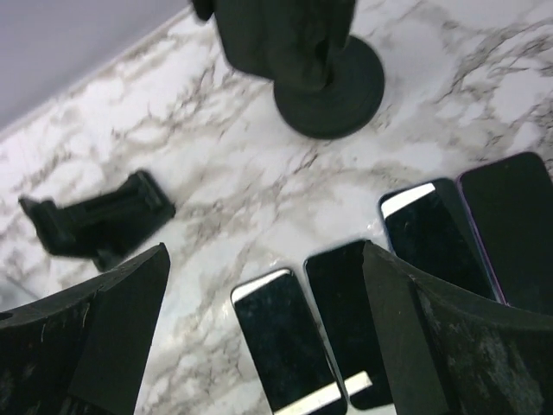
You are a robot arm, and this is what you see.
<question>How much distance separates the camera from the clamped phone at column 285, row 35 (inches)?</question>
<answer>7.5 inches</answer>
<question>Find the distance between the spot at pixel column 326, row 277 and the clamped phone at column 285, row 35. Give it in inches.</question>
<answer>8.4 inches</answer>
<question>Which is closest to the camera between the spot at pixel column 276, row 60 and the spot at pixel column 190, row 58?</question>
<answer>the spot at pixel column 276, row 60</answer>
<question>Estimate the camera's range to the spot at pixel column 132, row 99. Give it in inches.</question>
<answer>16.0 inches</answer>
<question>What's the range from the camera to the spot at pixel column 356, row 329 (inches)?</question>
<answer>12.2 inches</answer>
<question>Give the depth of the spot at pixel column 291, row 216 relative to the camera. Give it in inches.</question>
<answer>13.6 inches</answer>
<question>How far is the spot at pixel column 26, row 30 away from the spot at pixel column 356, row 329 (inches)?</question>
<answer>17.8 inches</answer>
